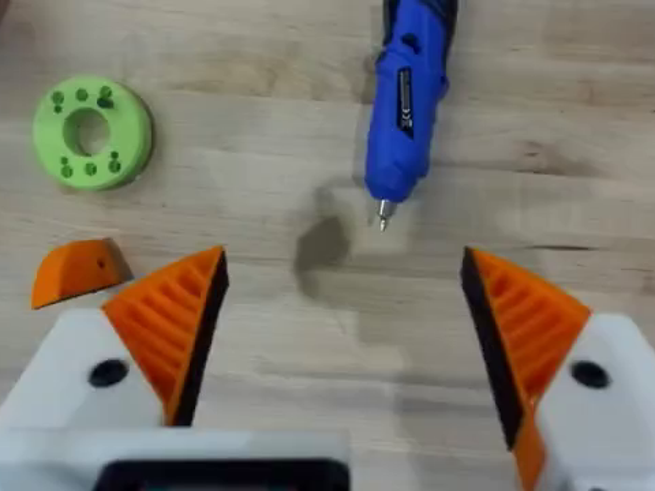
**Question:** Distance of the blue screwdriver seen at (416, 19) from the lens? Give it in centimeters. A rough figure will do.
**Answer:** 36 cm.

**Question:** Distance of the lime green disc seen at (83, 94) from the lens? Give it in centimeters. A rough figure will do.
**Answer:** 39 cm.

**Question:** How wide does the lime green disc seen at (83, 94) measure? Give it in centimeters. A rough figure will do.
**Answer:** 9 cm.

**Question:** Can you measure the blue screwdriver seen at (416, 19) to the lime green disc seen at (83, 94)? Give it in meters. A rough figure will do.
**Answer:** 0.26 m.

